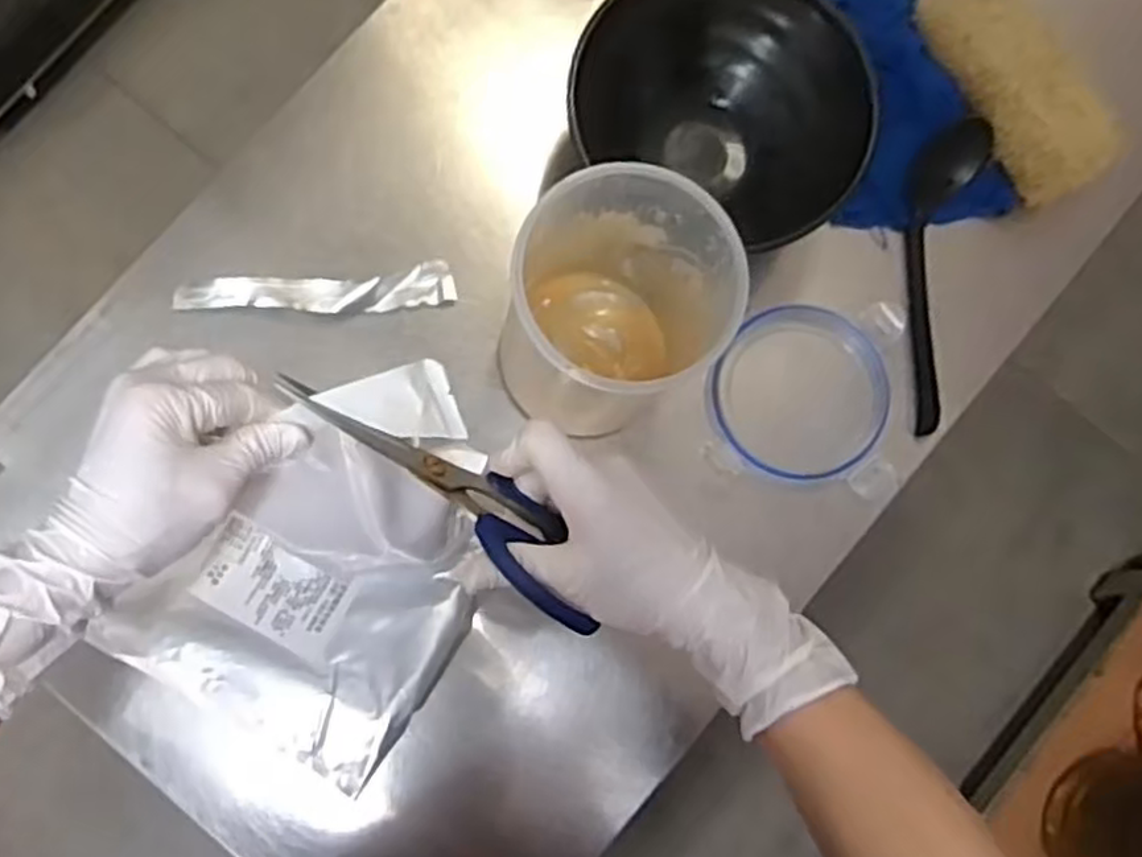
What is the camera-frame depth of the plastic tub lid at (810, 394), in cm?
59.9
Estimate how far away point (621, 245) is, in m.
0.486
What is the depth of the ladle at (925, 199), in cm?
60.4
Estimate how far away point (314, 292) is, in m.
0.595
